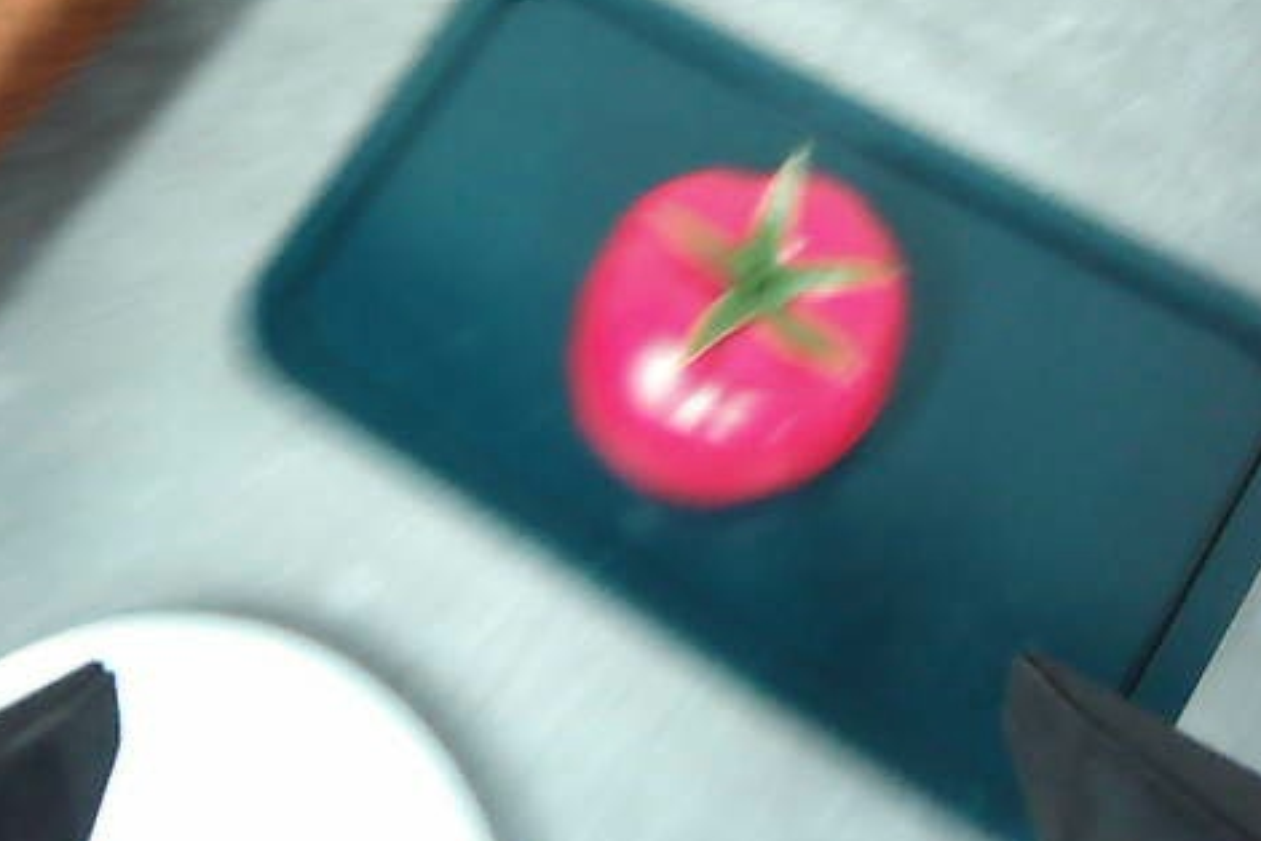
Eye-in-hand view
[request] The tray — how long is it?
[reply] Around 26.7 cm long.
